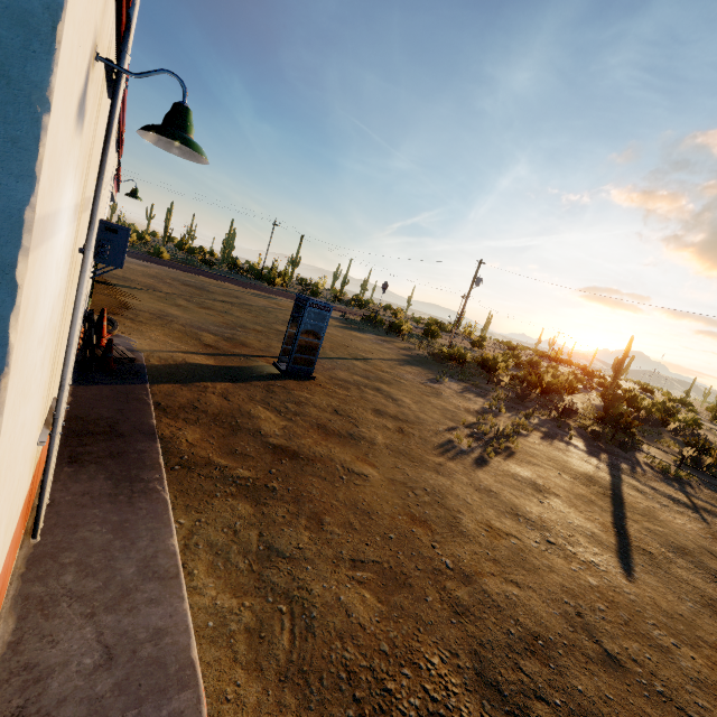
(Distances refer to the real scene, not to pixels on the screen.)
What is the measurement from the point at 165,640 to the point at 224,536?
1433 millimetres

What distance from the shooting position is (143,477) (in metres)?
5.04

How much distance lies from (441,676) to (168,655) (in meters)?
2.58

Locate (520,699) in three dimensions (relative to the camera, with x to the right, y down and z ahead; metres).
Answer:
(1.63, 3.44, 3.62)

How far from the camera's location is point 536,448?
13.2 meters

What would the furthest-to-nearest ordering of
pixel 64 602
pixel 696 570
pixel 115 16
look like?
pixel 696 570 → pixel 64 602 → pixel 115 16

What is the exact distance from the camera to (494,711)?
11.3 ft

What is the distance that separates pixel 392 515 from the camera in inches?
240

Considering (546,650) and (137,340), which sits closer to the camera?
(546,650)

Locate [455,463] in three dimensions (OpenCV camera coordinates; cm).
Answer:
(254, 274, 938)

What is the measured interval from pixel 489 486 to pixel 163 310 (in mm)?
14858

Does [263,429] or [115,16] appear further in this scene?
[263,429]

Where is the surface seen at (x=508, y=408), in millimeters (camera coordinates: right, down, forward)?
(7803, 2601, 18703)

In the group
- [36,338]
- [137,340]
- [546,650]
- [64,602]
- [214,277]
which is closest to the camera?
[36,338]

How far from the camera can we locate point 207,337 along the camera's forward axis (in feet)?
45.3

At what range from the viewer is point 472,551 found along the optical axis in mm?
5797

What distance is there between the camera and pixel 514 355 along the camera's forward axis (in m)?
52.8

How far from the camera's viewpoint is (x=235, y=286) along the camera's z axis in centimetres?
3344

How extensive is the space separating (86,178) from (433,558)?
20.0 feet

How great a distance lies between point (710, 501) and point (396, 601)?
1623 cm

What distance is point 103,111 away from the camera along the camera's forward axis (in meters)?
3.37

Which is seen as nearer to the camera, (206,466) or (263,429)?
(206,466)

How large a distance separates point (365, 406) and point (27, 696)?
9.52m
